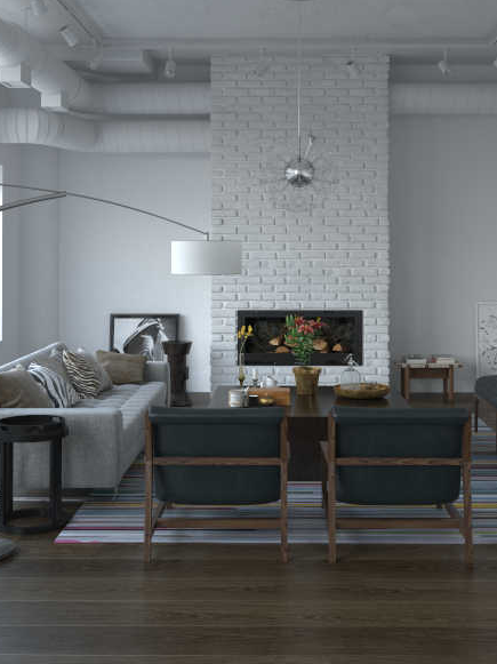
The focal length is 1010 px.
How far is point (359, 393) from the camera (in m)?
6.910
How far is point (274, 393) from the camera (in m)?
6.579
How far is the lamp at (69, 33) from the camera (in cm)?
736.6
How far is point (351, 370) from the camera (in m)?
6.909
